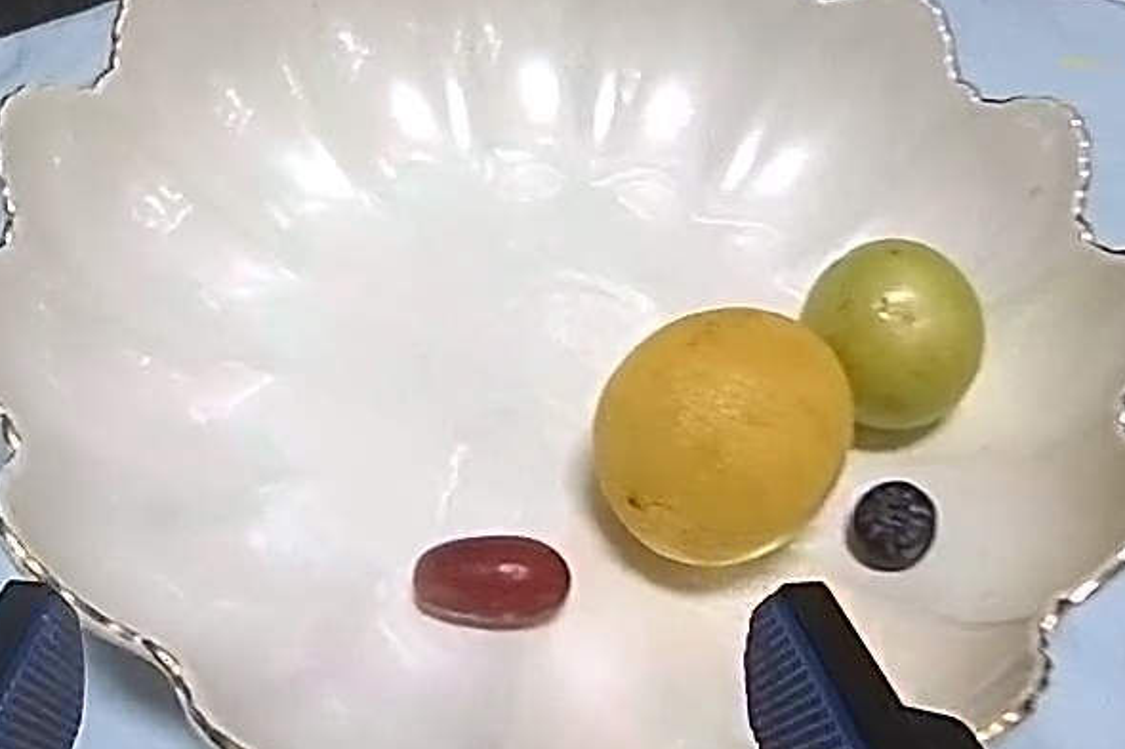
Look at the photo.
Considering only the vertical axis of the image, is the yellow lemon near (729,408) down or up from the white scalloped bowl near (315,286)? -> down
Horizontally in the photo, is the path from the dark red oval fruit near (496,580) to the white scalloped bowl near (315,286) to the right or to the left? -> left
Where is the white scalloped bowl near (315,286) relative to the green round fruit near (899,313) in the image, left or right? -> left
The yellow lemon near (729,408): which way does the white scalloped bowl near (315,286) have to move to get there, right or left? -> right
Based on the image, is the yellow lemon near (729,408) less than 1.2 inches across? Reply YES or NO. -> NO
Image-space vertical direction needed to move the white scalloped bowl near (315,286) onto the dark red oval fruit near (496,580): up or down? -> down
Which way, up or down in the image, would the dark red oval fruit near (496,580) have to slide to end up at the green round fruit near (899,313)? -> up
